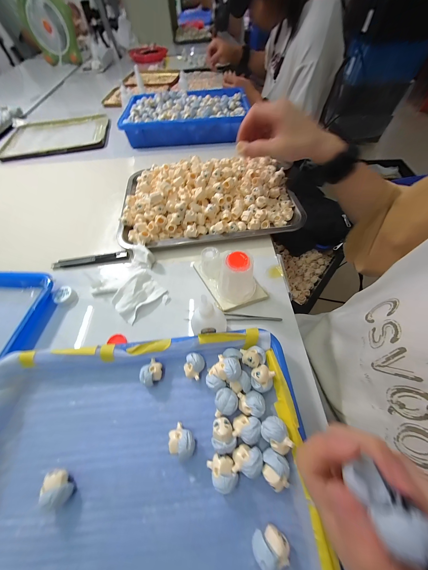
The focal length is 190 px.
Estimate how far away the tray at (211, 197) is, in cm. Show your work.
Edge pixels: (117, 234), (304, 209)
Real size across the line of sight ≈ 37.6 cm
Size in pixels = √((304 − 117)² + (234 − 209)²) = 189 px
Distance = focal length × real size / size in pixels = 190 × 37.6 / 189 = 37.8 cm
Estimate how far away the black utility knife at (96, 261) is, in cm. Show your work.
Edge pixels: (51, 267), (131, 255)
Real size across the line of sight ≈ 14.3 cm
Size in pixels = √((131 − 51)² + (267 − 255)²) = 81 px
Distance = focal length × real size / size in pixels = 190 × 14.3 / 81 = 33.5 cm
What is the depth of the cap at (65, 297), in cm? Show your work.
Edge pixels: (52, 296), (77, 296)
Real size across the line of sight ≈ 3.9 cm
Size in pixels = 77 − 52 = 25 px
Distance = focal length × real size / size in pixels = 190 × 3.9 / 25 = 29.6 cm
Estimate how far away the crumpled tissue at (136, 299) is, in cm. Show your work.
Edge pixels: (117, 312), (157, 281)
Real size across the line of sight ≈ 7.7 cm
Size in pixels = √((157 − 117)² + (312 − 281)²) = 51 px
Distance = focal length × real size / size in pixels = 190 × 7.7 / 51 = 28.7 cm
